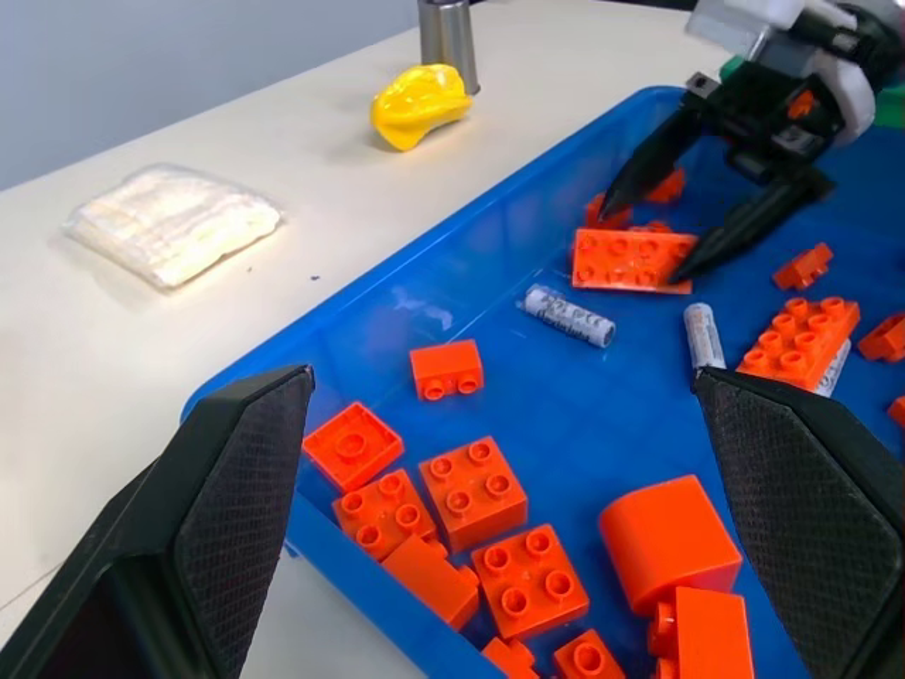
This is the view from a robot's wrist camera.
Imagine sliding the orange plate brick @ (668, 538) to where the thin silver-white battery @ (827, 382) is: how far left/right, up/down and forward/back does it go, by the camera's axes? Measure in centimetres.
right: 9.0 centimetres, up: 4.3 centimetres, forward: 5.9 centimetres
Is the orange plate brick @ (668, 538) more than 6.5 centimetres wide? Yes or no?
no
